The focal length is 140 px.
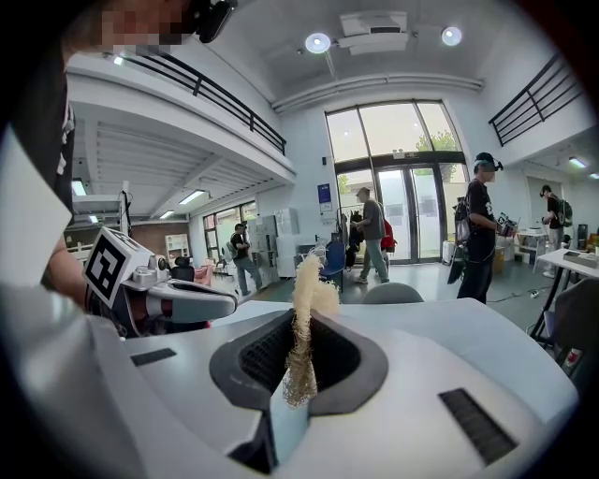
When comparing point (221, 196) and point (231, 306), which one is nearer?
point (231, 306)

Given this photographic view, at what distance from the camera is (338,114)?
3.33 meters

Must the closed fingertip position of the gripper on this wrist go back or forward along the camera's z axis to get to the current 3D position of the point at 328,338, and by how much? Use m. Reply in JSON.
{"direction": "back", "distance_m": 0.028}

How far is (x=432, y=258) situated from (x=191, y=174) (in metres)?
5.89

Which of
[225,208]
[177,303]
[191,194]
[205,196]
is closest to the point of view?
[177,303]

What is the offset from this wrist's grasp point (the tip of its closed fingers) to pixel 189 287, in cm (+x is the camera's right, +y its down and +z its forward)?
(-15.0, 1.4, 5.4)

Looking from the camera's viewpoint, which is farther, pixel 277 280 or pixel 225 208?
pixel 225 208

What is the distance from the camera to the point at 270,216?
367.0 centimetres

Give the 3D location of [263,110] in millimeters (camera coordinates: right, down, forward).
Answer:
(-1030, -3435, 2905)

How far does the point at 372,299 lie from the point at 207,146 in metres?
2.32

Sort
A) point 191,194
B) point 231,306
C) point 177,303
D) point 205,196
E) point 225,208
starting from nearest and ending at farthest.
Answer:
point 177,303, point 231,306, point 191,194, point 205,196, point 225,208

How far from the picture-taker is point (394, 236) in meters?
3.15

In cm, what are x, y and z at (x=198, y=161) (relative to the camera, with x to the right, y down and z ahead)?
(-198.9, -150.9, 214.8)

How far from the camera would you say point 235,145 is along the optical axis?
1.75 meters

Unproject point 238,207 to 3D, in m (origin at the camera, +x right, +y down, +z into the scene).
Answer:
(-2.142, -1.085, 4.416)

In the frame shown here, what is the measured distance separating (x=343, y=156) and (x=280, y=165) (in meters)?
1.76

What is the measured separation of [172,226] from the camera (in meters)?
4.27

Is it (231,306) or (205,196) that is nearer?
(231,306)

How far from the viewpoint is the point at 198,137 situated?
1.21 metres

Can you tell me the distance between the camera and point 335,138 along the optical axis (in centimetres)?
344.2

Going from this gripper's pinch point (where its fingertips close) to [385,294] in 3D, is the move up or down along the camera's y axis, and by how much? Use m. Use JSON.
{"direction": "down", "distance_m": 0.201}

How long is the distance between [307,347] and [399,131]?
485.2 cm

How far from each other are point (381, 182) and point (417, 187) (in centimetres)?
95.1

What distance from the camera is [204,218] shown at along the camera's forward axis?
486.3cm

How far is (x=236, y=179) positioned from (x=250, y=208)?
3.699ft

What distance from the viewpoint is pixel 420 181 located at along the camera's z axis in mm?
2776

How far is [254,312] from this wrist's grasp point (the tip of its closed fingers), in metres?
0.63
